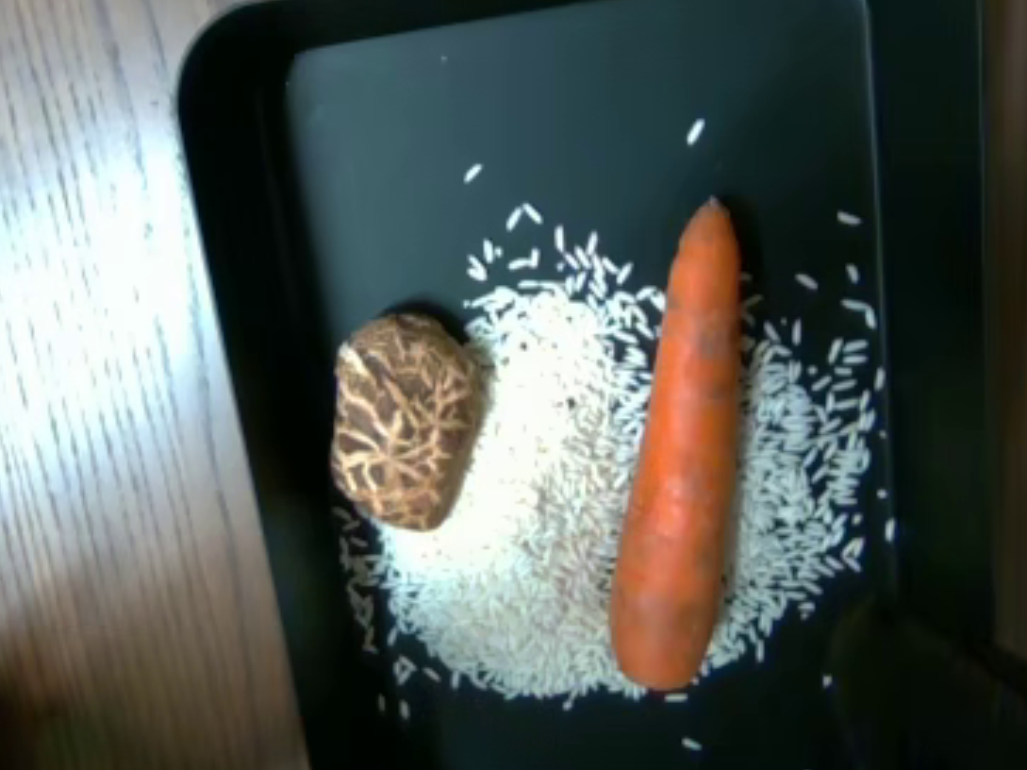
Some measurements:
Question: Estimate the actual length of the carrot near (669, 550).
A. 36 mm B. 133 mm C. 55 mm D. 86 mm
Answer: B

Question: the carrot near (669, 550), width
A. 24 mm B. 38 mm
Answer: A

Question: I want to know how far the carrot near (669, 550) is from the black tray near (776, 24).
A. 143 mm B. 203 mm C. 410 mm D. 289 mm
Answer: A

